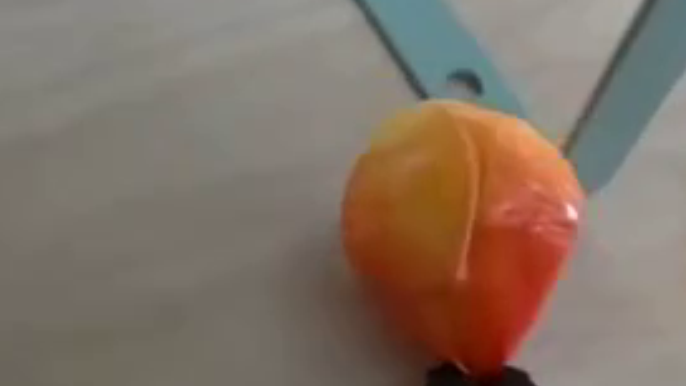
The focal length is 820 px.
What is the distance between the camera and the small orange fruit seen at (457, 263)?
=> I'd estimate 0.094 m.
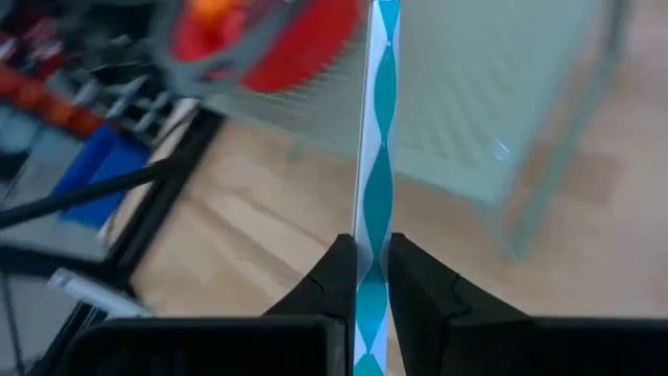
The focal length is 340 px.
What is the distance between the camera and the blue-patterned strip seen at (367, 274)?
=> I'd estimate 0.097 m.
